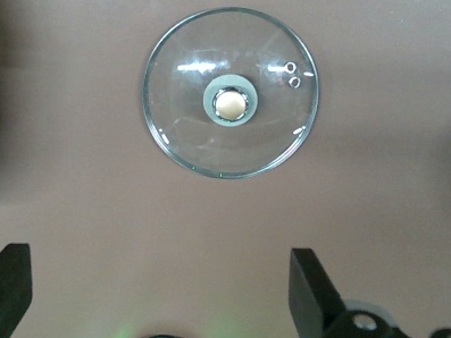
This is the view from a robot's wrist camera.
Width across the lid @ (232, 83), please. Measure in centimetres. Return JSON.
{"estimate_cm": 24.0}

